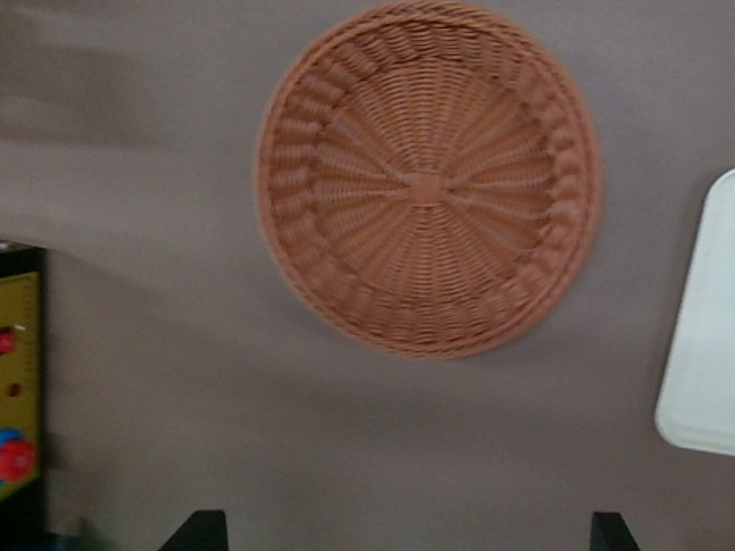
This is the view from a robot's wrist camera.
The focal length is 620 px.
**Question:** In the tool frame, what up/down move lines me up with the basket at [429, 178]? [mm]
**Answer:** up 115 millimeters

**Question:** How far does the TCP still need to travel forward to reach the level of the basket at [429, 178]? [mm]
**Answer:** approximately 410 millimeters

